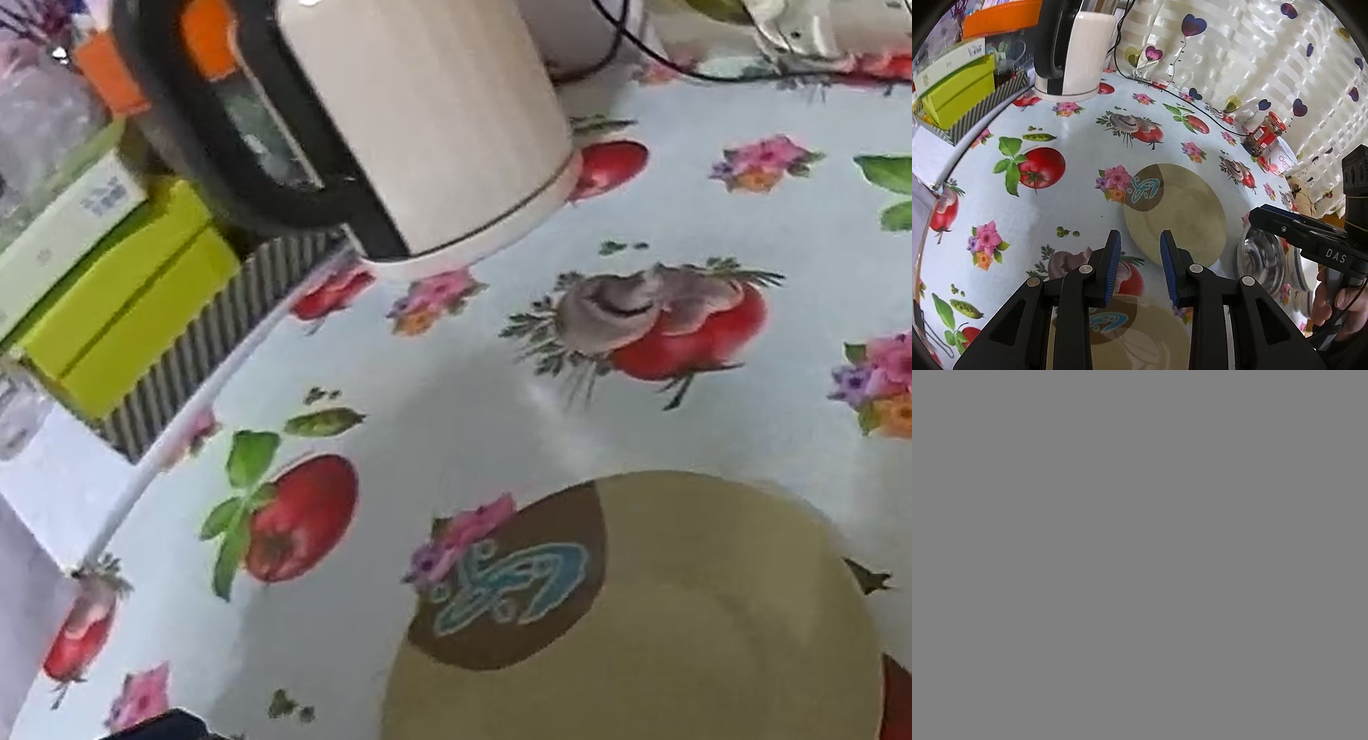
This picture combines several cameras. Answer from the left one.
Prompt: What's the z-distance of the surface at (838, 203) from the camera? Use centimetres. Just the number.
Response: 33.0

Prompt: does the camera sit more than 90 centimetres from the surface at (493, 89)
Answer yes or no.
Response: No

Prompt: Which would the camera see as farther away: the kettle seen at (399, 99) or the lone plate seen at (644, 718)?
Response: kettle

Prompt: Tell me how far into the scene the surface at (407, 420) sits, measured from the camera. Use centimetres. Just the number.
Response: 35.8

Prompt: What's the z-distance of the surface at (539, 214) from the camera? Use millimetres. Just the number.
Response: 424

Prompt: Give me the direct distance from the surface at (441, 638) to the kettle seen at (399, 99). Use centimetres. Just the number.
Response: 25.7

